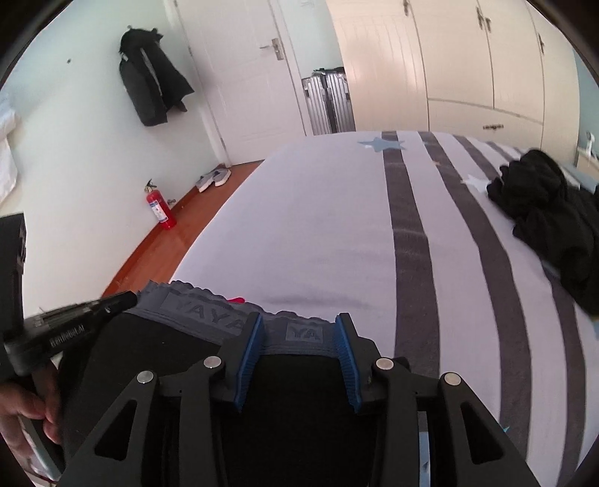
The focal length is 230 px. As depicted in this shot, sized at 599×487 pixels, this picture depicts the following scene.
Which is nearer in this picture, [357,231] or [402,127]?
[357,231]

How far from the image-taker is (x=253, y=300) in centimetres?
23.6

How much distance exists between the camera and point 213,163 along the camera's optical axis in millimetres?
1901

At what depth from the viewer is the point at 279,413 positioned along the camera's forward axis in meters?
0.087

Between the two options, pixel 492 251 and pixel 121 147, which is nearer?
pixel 492 251

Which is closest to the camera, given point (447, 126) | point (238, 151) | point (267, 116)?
point (447, 126)

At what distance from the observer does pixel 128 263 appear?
46.56 inches

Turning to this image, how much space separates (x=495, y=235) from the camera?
21.2 centimetres

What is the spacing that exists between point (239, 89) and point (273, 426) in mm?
2024

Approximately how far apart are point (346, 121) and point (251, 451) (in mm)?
1371

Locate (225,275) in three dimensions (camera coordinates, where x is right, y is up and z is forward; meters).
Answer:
(-0.089, -0.018, 0.271)

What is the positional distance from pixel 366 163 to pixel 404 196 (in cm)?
13.2

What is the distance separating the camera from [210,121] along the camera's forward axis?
1.677m

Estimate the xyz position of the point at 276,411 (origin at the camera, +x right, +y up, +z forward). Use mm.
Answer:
(-11, -67, 88)

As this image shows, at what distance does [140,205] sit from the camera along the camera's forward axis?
1.266 meters

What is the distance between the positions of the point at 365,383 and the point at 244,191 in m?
0.414

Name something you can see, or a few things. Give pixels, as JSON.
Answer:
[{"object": "waistband", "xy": [299, 331]}]

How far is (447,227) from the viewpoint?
243 mm
